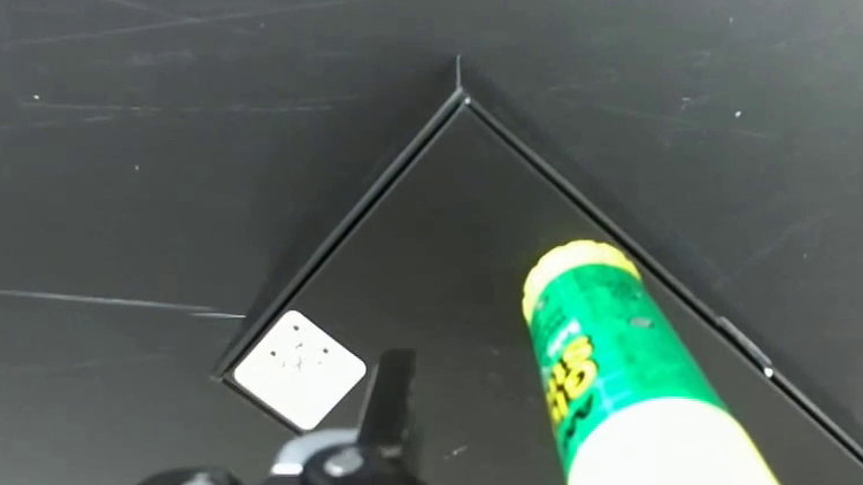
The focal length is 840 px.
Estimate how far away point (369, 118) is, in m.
0.272
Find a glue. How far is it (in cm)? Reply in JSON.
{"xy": [639, 402], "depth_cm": 13.2}
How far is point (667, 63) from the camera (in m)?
0.270
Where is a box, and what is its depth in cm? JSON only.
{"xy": [469, 205], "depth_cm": 20.5}
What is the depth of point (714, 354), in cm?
22.1
